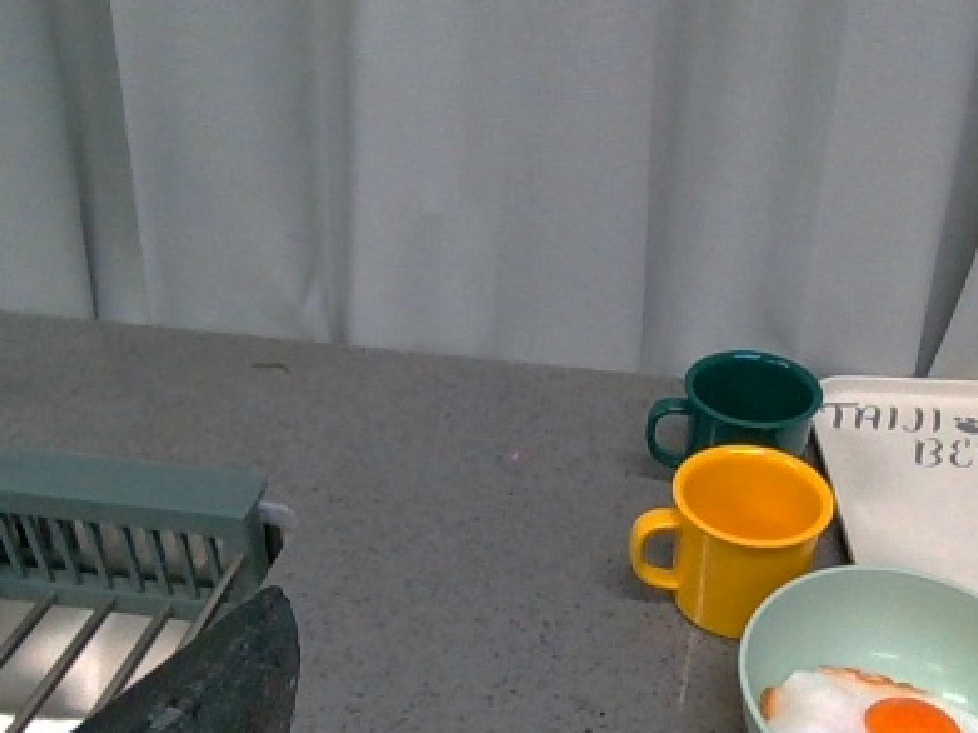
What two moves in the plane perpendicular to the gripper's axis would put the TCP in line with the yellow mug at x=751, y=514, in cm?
6.0 cm to the right / 21.7 cm down
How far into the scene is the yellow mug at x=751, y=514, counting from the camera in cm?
50.5 cm
